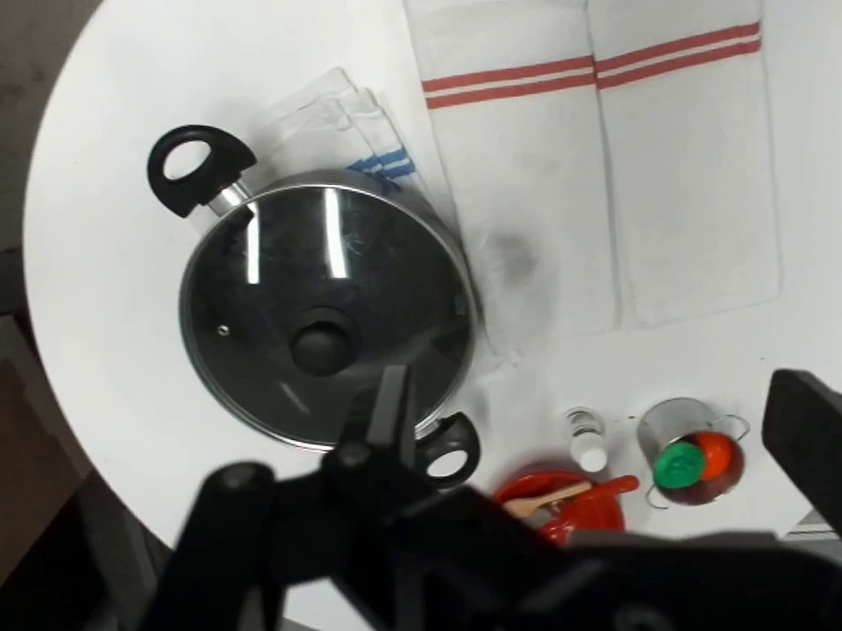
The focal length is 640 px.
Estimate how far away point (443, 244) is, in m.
0.52
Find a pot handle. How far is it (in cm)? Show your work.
Pixel: (230, 163)
Endpoints: (154, 193), (231, 135)
Size in pixels = √((231 − 154)² + (193 − 135)²) = 96 px
Physical size ≈ 7.6 cm
Depth = focal length × physical size ÷ size in pixels = 640 × 7.6 ÷ 96 = 50.7 cm
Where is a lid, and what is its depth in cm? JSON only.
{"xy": [274, 281], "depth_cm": 51.6}
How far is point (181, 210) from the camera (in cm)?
50.7
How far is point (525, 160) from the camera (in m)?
0.59
